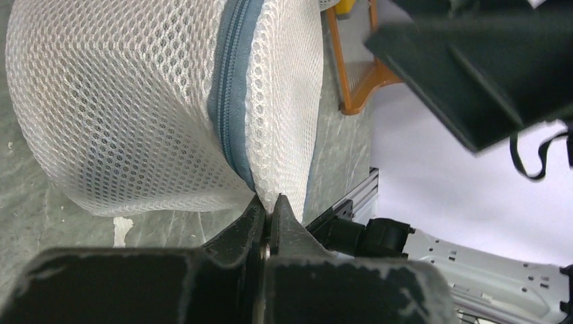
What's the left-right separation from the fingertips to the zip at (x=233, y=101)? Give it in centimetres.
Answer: left: 1.4 centimetres
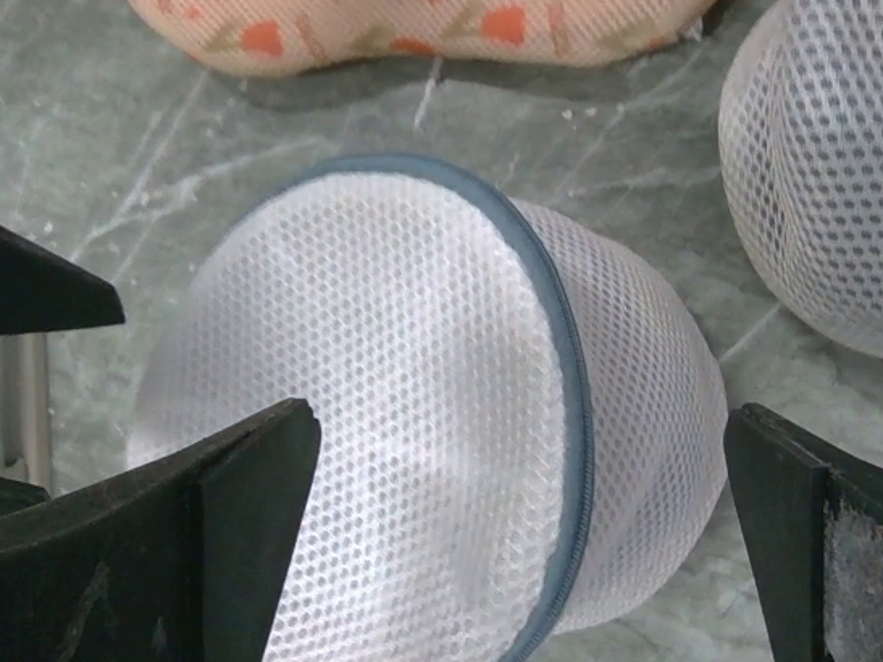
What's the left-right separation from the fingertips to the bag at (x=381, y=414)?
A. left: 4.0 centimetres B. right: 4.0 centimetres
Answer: A
